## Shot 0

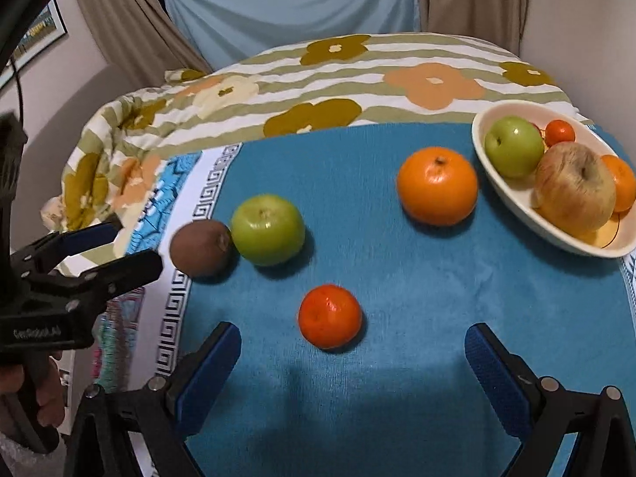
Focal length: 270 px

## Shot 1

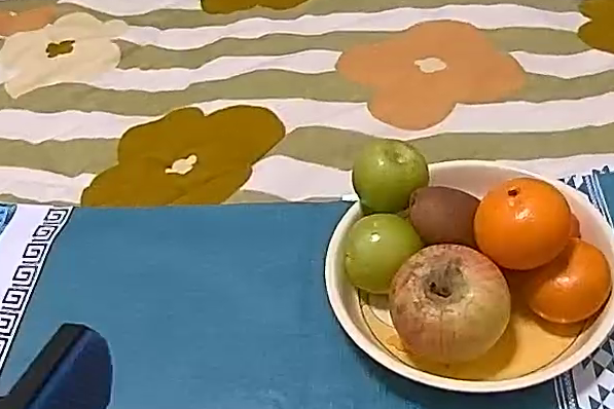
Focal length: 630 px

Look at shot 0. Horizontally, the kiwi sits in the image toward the left.
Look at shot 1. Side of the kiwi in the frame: right.
